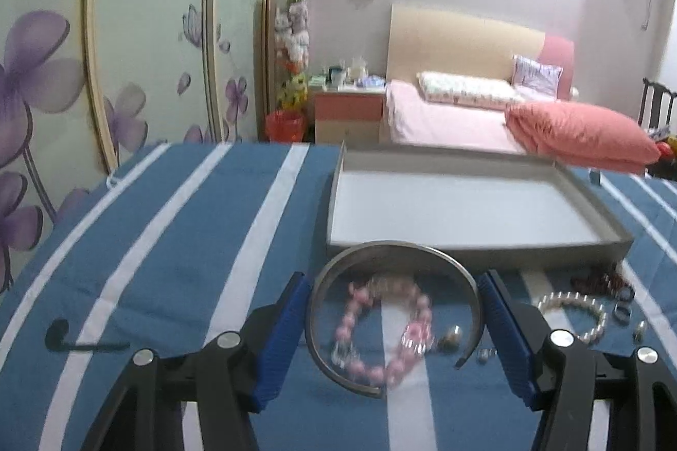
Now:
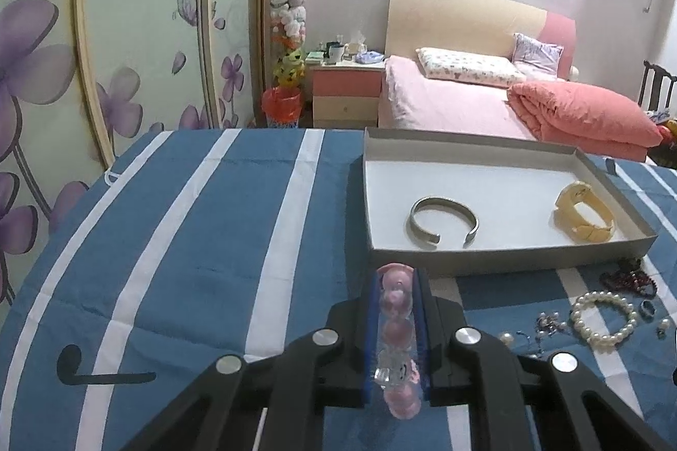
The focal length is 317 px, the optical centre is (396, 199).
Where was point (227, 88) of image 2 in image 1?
[231, 110]
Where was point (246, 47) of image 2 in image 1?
[251, 71]
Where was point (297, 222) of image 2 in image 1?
[272, 224]
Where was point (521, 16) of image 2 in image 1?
[520, 39]
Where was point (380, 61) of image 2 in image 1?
[381, 86]
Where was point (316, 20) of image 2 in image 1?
[319, 46]
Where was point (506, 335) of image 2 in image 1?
[456, 332]
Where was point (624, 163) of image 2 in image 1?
[611, 175]
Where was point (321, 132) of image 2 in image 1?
[306, 147]
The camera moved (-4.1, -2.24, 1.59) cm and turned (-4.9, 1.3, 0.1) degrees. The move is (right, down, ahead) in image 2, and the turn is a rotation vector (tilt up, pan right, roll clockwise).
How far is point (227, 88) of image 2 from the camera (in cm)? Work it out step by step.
Same point in image 1: (231, 110)
Lens distortion: too large to triangulate
Depth by eye ≈ 147.1 cm
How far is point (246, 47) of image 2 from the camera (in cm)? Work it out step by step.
Same point in image 1: (251, 71)
Lens distortion: too large to triangulate
Depth by eye ≈ 166.1 cm
